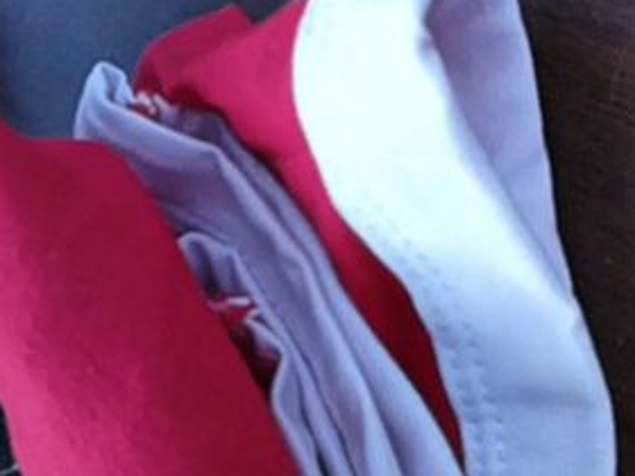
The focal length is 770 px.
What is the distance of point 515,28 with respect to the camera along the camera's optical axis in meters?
0.085

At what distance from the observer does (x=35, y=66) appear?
0.728 ft

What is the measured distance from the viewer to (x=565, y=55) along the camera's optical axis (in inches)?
3.41

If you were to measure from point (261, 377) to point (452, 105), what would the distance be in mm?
38

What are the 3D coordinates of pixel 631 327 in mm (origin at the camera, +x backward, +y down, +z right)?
(-81, 10, 35)

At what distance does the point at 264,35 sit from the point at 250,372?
4.2 cm

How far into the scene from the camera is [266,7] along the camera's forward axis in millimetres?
131

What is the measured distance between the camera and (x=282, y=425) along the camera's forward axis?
0.084 meters

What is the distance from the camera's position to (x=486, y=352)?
0.083 m

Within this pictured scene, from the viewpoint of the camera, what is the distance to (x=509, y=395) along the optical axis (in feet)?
0.272

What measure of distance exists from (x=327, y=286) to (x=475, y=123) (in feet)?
0.083

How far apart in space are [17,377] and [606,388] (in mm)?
65

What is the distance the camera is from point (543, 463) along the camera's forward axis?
0.267ft

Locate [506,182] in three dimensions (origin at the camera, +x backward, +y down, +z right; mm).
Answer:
(-85, -6, 21)

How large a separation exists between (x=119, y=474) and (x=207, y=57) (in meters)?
0.057

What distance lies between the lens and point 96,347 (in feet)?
0.257

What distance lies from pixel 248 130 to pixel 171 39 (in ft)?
0.094

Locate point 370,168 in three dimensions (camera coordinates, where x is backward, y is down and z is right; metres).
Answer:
(-0.082, -0.007, 0.006)
